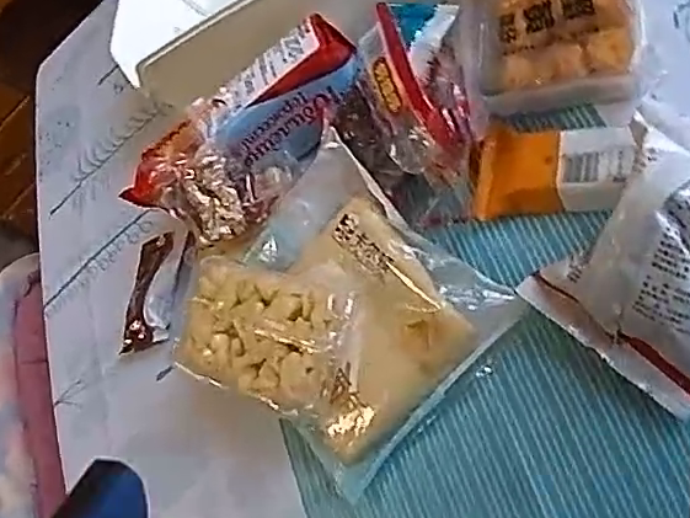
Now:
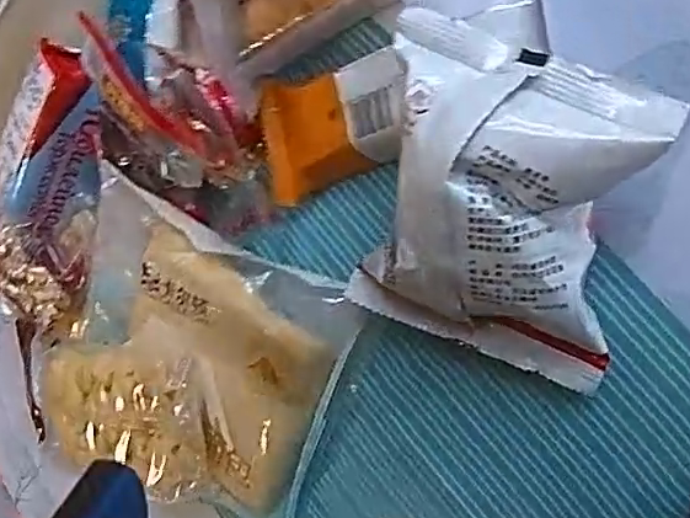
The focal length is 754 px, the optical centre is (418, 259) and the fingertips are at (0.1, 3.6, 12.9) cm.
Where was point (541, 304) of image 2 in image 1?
[682, 328]
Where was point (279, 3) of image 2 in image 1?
[535, 65]
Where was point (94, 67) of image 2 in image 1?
[370, 48]
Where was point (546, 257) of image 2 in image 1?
out of view
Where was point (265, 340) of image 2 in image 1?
[425, 310]
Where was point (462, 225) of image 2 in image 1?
[655, 244]
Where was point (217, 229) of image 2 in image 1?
[406, 217]
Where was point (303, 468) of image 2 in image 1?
[402, 433]
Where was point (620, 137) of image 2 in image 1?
out of view
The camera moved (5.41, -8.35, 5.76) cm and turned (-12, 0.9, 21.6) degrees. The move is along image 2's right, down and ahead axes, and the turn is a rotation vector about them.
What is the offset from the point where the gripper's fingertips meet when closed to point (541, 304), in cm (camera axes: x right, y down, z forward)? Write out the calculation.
Match in image 1: (682, 328)
Lens distortion: small
Corrected for the turn = (682, 328) rotated by (12, -0.9, -21.6) degrees = (650, 72)
Disparity in y = 72 - 304 = -232 px
Pixels from centre = 72 - 259 = -187 px
Depth = (focal length · move down - pixels from centre · move ahead) / disparity = (754 · (-8.35) - (-187) · 5.76) / (-232) = (-6295.9 - (-1077.12)) / (-232) = -5218.78 / (-232) = 22.5 cm
Right of the camera = (x - centre x) · depth / focal length = (541 - 418) · 22.5 / 754 = 3.7 cm
Down from the camera = (y - centre y) · depth / focal length = (304 - 259) · 22.5 / 754 = 1.3 cm
From the fingertips = (right, down, depth) - fingertips = (3.7, 1.3, 22.5) - (0.1, 3.6, 12.9) = (3.6, -2.3, 9.6) cm
Would the fingertips close on that exact spot? no
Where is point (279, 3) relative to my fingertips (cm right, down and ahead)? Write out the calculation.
Match in image 1: (535, 65)
Lens distortion: significant, but it mostly cancels in the depth
Corrected for the turn = (535, 65) rotated by (12, -0.9, -21.6) degrees = (415, -143)
Disparity in y = -143 - 3 = -146 px
Pixels from centre = -143 - 259 = -402 px
Depth = (focal length · move down - pixels from centre · move ahead) / disparity = (754 · (-8.35) - (-402) · 5.76) / (-146) = (-6295.9 - (-2315.52)) / (-146) = -3980.38 / (-146) = 27.3 cm
Right of the camera ≈ -5.3 cm
Down from the camera ≈ -9.8 cm
From the fingertips = (right, down, depth) - fingertips = (-5.3, -9.8, 27.3) - (0.1, 3.6, 12.9) = (-5.4, -13.4, 14.4) cm
Would the fingertips close on that exact spot? no
